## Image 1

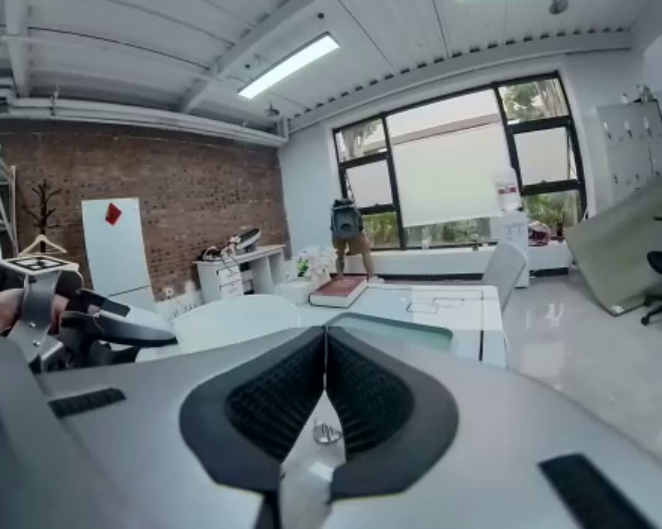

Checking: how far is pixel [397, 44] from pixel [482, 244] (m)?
2.74
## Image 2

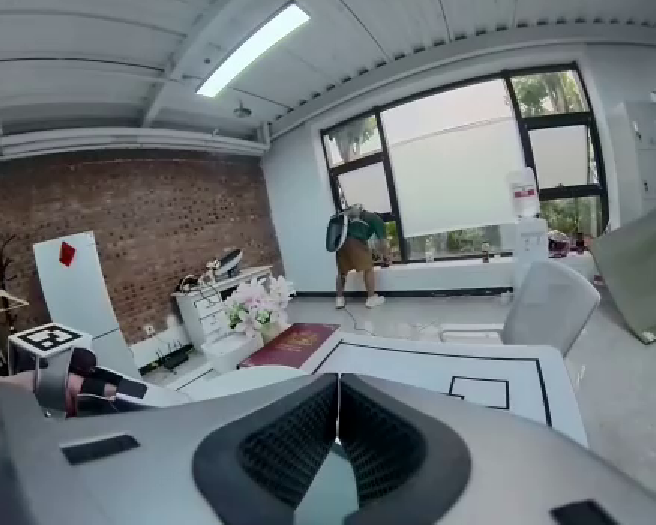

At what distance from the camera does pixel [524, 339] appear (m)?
0.58
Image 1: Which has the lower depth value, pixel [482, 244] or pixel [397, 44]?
pixel [397, 44]
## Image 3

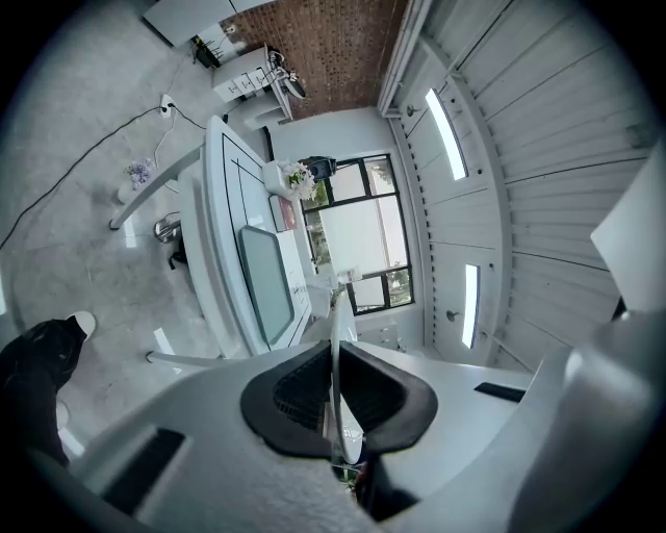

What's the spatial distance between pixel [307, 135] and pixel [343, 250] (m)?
2.65
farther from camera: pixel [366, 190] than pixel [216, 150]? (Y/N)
Y.
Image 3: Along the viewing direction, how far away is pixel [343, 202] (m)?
3.26
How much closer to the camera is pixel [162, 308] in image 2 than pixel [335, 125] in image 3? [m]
0.37
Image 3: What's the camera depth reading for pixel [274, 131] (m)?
2.76
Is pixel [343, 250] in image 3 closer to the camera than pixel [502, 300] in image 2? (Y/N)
N.
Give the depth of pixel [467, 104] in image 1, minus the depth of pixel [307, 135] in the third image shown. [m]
-0.46
